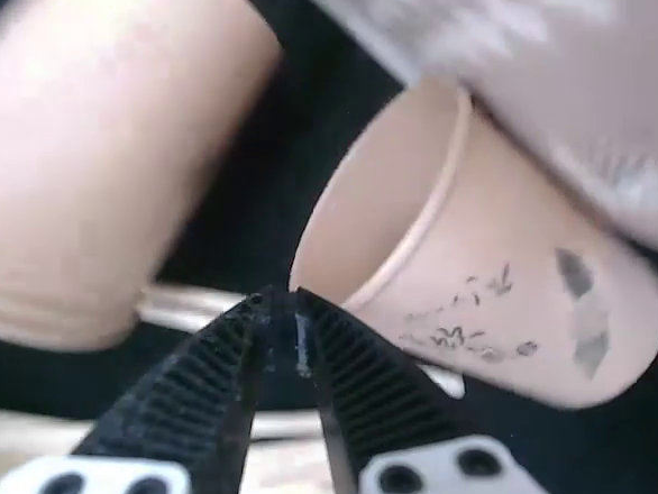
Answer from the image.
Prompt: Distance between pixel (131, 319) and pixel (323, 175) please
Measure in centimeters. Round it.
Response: 7 cm.

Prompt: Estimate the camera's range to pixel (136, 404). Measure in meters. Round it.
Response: 0.09 m.

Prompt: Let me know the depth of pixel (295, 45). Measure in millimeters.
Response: 155 mm.

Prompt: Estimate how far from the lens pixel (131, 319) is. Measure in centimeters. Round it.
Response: 14 cm.

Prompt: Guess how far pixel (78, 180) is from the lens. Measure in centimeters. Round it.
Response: 11 cm.

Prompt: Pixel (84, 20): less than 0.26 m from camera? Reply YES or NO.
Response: YES.

